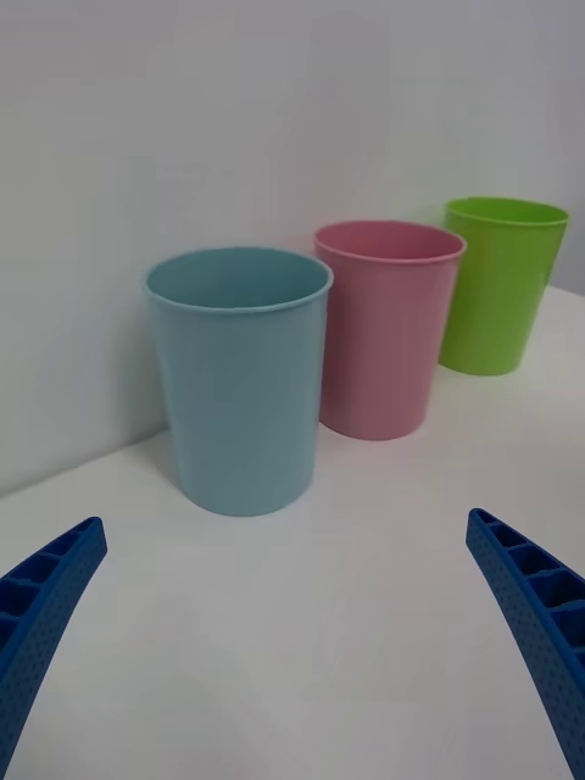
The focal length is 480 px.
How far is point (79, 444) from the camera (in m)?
0.528
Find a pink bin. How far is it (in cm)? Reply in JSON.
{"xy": [380, 335], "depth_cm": 50.5}
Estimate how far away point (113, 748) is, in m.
0.313
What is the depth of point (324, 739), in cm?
31.7
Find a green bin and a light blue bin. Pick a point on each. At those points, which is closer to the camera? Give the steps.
Green bin: pixel (497, 287), depth: about 64.0 cm
Light blue bin: pixel (240, 390), depth: about 39.6 cm
Depths: 39.6 < 64.0
Closer: light blue bin
